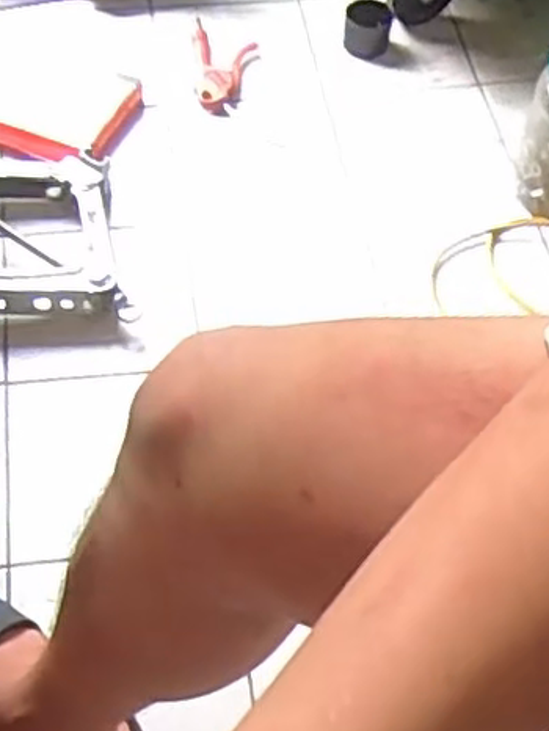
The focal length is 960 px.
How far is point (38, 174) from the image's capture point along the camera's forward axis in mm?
1038

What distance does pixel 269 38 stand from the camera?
1.249 m

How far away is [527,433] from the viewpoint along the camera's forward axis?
26.6 centimetres

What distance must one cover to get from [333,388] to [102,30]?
0.996 meters

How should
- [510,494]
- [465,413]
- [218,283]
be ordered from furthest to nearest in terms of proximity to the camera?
[218,283]
[465,413]
[510,494]

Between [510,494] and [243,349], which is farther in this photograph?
[243,349]

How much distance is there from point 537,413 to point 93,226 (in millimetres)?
774

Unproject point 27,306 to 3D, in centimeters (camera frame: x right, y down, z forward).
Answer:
(-24.2, -5.7, 93.3)

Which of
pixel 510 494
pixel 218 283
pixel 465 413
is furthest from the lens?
pixel 218 283

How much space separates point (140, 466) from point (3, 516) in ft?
1.705

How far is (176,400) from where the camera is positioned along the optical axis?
34.0cm

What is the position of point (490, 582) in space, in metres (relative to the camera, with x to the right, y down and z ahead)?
(0.053, 0.054, 0.238)

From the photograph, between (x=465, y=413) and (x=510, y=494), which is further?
(x=465, y=413)

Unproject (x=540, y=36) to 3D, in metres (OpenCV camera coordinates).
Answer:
(0.356, -0.440, 1.361)

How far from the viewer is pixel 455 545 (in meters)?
0.250

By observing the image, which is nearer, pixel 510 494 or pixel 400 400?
pixel 510 494

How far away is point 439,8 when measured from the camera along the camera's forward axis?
1266 millimetres

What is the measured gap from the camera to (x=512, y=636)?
0.234 meters

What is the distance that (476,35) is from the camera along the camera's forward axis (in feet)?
4.382

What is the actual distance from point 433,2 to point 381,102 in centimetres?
15.5

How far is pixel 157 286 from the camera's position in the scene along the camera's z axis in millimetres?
974

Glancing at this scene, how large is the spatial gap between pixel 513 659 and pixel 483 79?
1.092 meters

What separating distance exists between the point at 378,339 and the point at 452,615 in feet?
0.426
